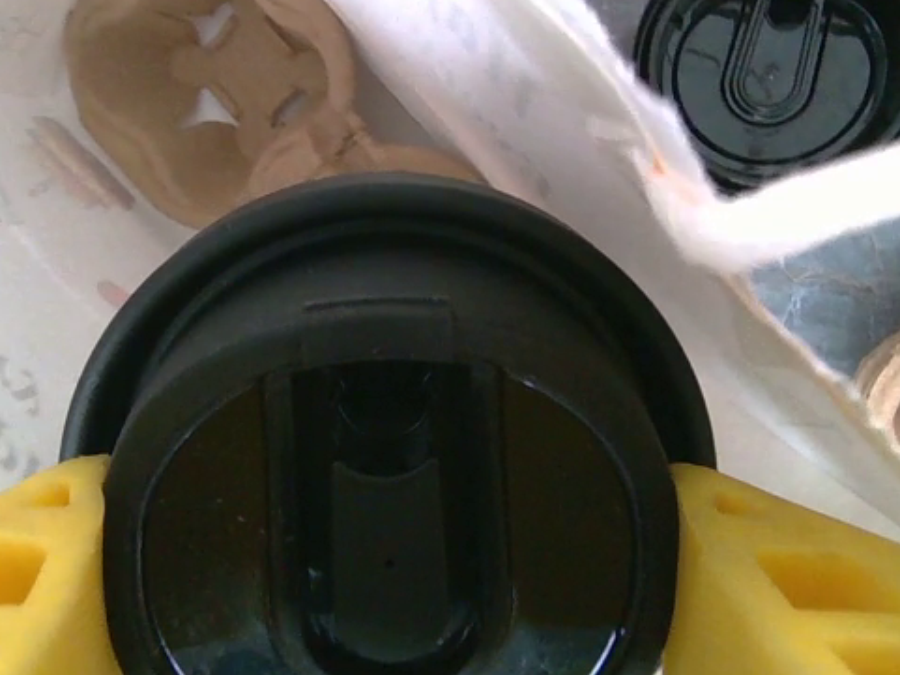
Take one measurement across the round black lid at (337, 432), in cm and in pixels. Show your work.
Physical size: about 8.6 cm
Edges: (66, 432), (710, 432)
Size in the image = 710 - 66 = 644 px
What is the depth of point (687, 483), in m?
0.09
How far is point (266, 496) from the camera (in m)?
0.08
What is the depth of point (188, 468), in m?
0.08
